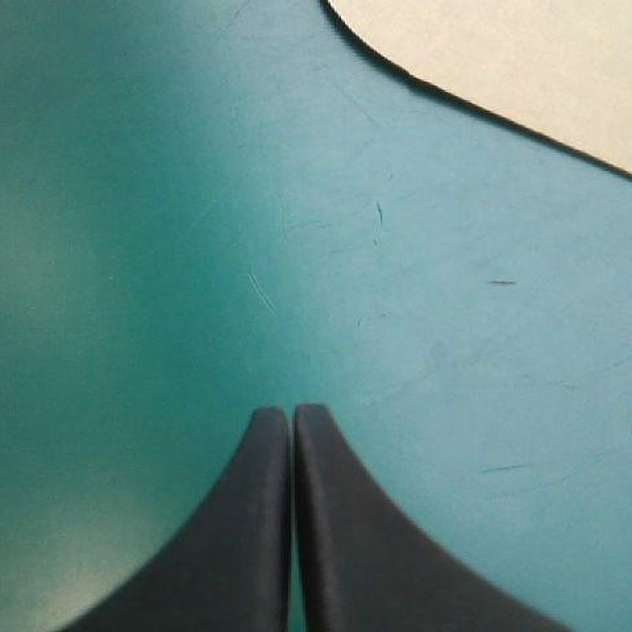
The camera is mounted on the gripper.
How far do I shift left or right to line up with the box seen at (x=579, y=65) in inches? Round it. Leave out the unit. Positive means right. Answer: 5
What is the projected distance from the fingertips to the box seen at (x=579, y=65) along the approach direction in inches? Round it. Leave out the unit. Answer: 7
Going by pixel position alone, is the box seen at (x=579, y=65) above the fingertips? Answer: yes
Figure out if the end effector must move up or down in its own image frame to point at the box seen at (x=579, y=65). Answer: up
